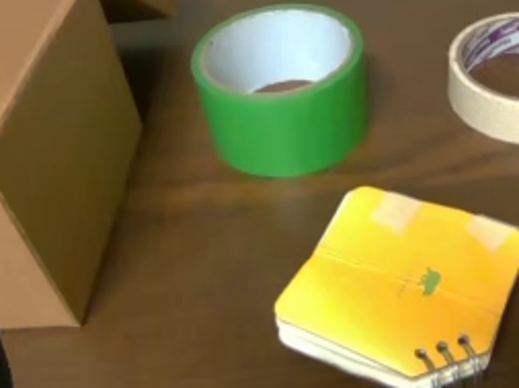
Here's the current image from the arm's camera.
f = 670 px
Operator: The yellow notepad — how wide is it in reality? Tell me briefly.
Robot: Roughly 7.9 cm.
